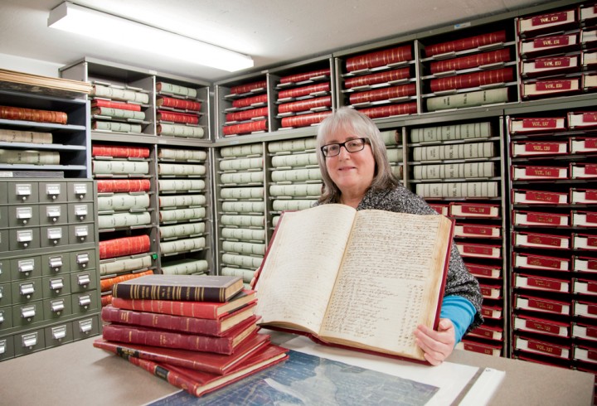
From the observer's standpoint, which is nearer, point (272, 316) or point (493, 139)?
point (272, 316)

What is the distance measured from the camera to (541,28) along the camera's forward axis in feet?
10.7

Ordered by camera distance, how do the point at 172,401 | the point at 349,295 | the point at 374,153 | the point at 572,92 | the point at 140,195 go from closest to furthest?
1. the point at 172,401
2. the point at 349,295
3. the point at 374,153
4. the point at 572,92
5. the point at 140,195

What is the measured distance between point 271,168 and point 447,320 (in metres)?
4.17

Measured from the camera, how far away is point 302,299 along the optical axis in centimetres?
106

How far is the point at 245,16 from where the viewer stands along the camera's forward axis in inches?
134

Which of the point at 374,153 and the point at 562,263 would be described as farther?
the point at 562,263

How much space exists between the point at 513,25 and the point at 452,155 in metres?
1.25

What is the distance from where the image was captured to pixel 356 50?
421 cm

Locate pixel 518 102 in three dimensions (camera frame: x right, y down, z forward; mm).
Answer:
(1839, -842, 3418)

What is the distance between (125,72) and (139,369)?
4.59m

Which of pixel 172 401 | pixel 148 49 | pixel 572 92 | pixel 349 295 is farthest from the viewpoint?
pixel 148 49

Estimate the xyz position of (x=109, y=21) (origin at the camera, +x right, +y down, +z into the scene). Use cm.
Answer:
(-149, -144, 324)

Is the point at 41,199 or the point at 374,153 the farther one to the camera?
the point at 41,199

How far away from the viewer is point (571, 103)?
125 inches

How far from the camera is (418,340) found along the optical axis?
92 centimetres

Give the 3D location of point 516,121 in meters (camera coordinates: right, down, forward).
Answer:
(1.82, -0.68, 3.41)

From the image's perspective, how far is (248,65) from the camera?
4.52m

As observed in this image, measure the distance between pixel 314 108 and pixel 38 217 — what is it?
290cm

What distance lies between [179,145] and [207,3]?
2.32 metres

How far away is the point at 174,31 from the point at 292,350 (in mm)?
3494

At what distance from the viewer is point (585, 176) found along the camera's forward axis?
3.15m

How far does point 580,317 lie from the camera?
10.5 ft
